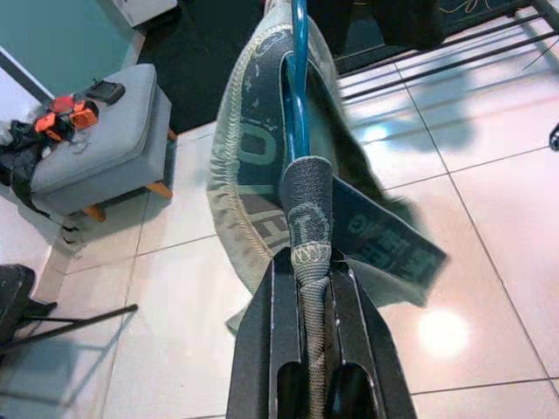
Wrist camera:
(1) Figure out whether the spot at pixel <522, 186> or the spot at pixel <154, 147> is nearer the camera.
Solution: The spot at pixel <522, 186>.
(2) Tell me: the spot at pixel <172, 390> or the spot at pixel <79, 127>, which is nearer the camera?
Solution: The spot at pixel <172, 390>.
(3) Which is farther from the spot the photo was taken from, the spot at pixel <485, 197> or the spot at pixel <142, 295>?
Solution: The spot at pixel <142, 295>.
(4) the depth at the spot at pixel <410, 177>? Don't use digits.
Solution: One thousand forty-five millimetres.
(5) What's the spatial distance between the spot at pixel <172, 390> and the spot at pixel <142, 295>? Don't use digits.
Solution: Three hundred thirteen millimetres.
(6) Estimate, in the real 3D scene, the distance from the spot at pixel <410, 177> to the spot at pixel <522, 186>. Don't use digits.
Solution: Two hundred eighty-three millimetres.
